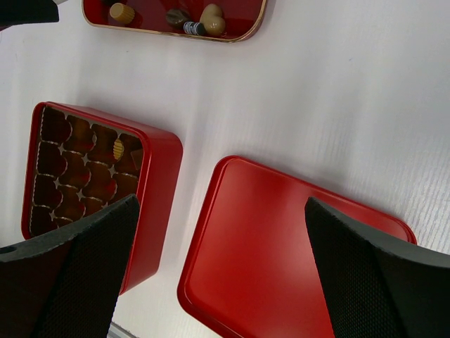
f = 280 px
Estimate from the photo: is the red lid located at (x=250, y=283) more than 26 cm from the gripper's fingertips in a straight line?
no

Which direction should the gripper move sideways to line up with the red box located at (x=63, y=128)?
left

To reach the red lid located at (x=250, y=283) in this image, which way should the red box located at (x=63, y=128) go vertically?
down

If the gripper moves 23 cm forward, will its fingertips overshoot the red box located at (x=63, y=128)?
yes

